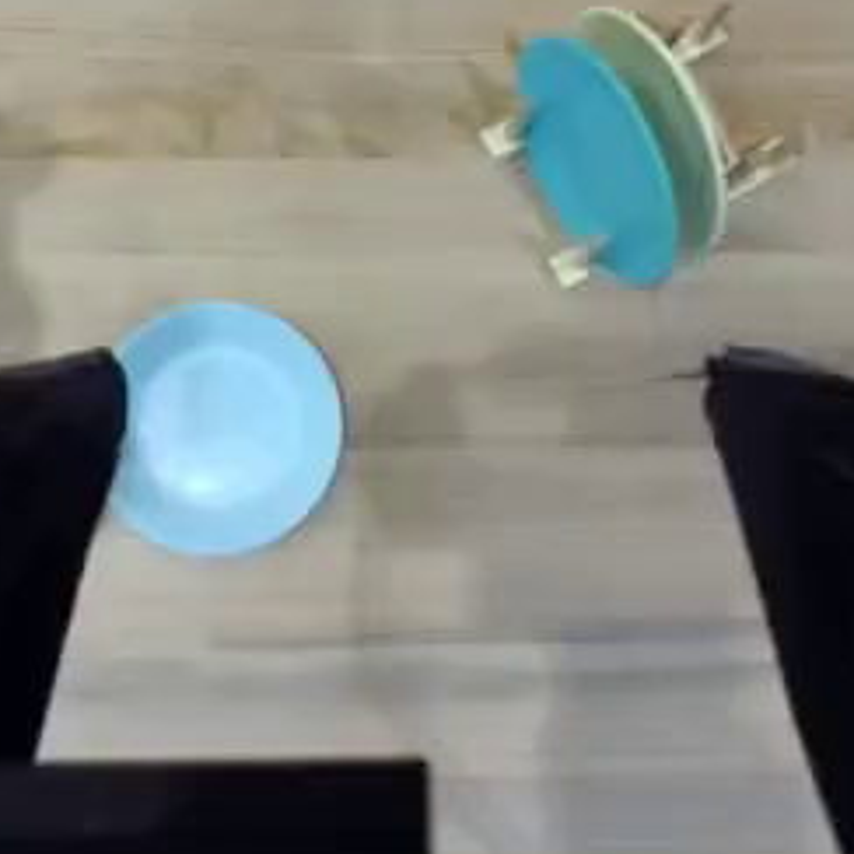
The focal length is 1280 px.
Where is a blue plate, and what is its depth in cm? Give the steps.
Location: (232, 446)
Edge pixels: (227, 302), (227, 554)
Size in pixels = 554 - 302 = 252 px
Actual size ≈ 11.4 cm
Distance from the camera = focal length × actual size / size in pixels = 1280 × 11.4 / 252 = 57.9 cm
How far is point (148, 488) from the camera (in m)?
0.577
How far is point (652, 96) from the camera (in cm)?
50.6
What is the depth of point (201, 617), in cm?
57.7
